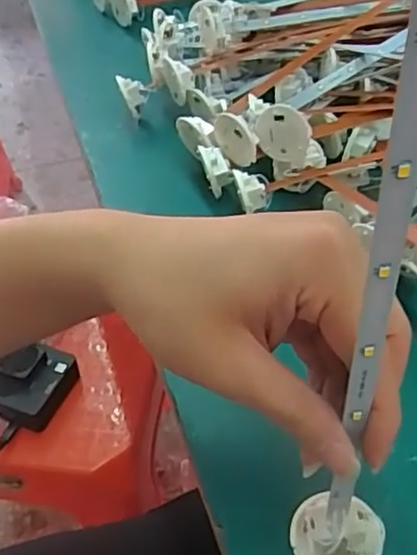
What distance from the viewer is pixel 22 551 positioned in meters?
0.47

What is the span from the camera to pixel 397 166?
152mm

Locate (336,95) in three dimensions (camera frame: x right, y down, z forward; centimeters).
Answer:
(10.0, -14.4, 48.7)

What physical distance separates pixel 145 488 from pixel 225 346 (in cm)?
47.2

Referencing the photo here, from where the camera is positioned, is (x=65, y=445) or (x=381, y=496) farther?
(x=65, y=445)

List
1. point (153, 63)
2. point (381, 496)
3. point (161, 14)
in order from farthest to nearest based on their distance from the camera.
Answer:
point (161, 14)
point (153, 63)
point (381, 496)

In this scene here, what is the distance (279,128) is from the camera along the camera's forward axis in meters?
0.42

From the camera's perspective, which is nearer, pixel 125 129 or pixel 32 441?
pixel 125 129

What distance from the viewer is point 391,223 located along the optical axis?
6.51 inches

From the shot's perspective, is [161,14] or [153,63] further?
[161,14]

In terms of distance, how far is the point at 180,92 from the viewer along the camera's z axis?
49.7cm

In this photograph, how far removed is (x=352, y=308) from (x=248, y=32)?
0.40m

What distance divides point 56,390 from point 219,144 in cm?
32.5

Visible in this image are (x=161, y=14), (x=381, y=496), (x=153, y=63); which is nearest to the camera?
(x=381, y=496)

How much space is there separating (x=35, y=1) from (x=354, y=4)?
1.332ft

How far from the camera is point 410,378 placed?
1.097 ft

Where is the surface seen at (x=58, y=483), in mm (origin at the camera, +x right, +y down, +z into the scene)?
(-148, 203, 640)

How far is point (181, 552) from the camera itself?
467 millimetres

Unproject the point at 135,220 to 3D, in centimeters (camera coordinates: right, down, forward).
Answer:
(-2.8, -2.2, 24.4)

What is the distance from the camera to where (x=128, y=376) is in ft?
2.28

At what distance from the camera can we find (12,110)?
83.78 inches

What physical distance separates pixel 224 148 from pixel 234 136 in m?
0.02

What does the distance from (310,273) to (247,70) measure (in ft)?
1.19
